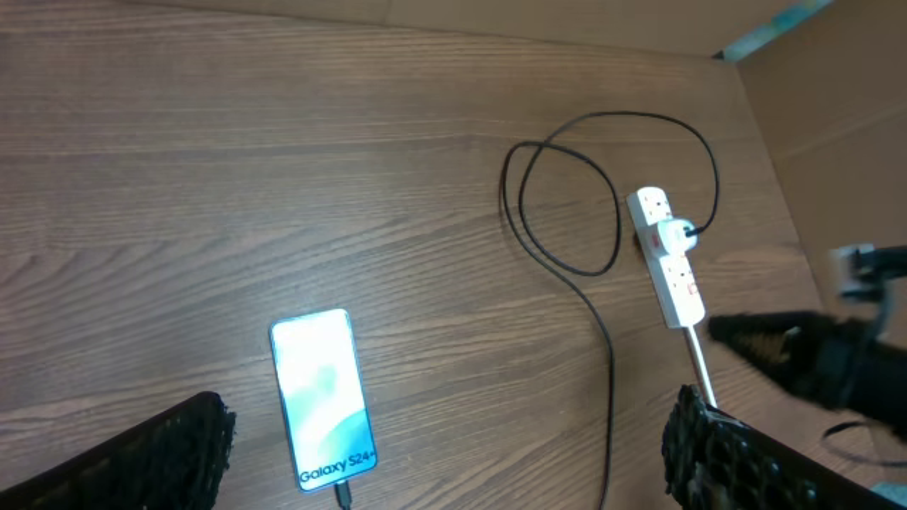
Which has fewer pixel columns between it and the image's right edge: the phone or the socket? -> the socket
Viewing this image upside down (turned, not mirrored), which side of the socket is the phone on, right or left? -> right
A robot ignoring depth compares the image sizes of the phone and the socket. Would it overestimate or underestimate the true size of the phone relative to the socket? -> overestimate
If the socket and the phone swapped places, would the socket end up closer to the camera than it is now? -> yes
